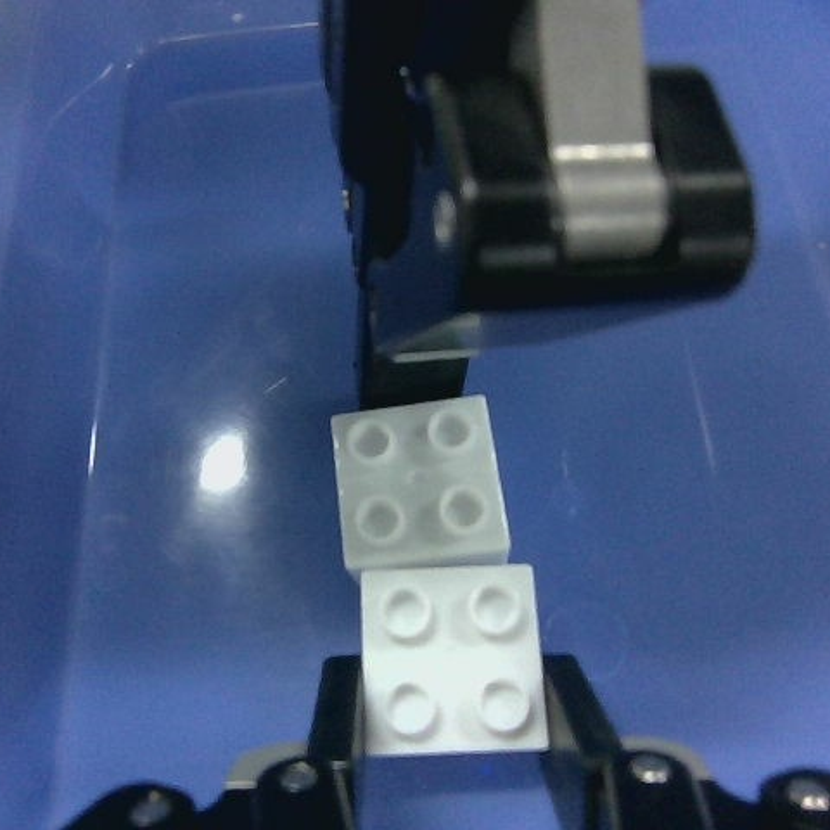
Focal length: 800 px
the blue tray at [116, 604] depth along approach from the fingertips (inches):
0.6
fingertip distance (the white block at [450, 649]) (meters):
0.023
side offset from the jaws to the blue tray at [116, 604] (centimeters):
7.1 left
